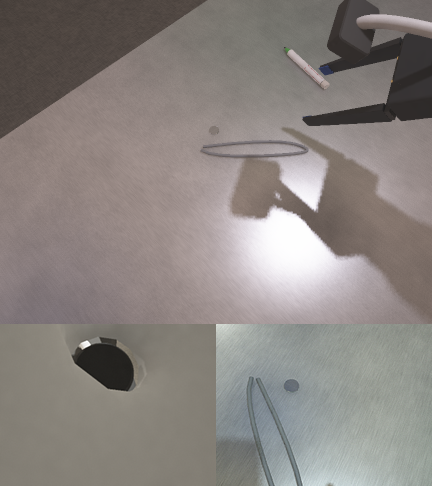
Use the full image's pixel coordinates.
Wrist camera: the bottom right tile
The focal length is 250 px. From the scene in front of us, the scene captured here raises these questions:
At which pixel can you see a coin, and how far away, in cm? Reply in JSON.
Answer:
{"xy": [291, 385], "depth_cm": 30.2}

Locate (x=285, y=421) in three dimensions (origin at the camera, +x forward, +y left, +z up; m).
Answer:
(0.283, 0.043, -0.018)

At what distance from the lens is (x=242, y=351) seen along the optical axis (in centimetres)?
31.7

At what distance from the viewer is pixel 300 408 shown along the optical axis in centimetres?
29.2

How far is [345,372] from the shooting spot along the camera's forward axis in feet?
1.059

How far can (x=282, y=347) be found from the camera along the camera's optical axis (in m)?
0.328

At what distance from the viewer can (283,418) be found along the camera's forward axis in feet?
0.932

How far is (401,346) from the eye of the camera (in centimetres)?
35.4

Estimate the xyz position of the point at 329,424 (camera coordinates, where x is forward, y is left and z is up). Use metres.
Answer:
(0.288, -0.007, -0.023)

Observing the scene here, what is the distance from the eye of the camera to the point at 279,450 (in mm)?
267

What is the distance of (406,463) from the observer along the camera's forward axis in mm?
279
